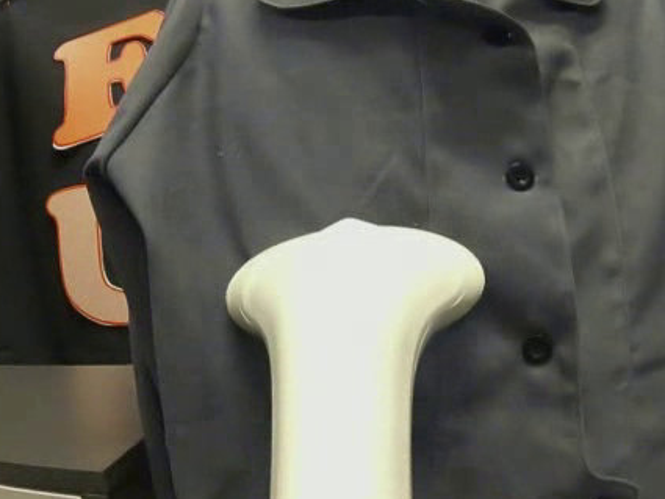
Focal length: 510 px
front-most of the point at 376,104, the point at 165,321	the point at 165,321
front-most of the point at 559,424, the point at 648,118	the point at 559,424
front-most of the point at 611,49, the point at 592,366	the point at 592,366
camera range to the point at 129,213	23.4 cm
the point at 165,321–the point at 648,118 distance	29.6 cm
measured distance the point at 592,366 to the point at 611,49	22.4 cm
estimated 3D distance, the point at 129,213 to the point at 376,104	14.3 cm
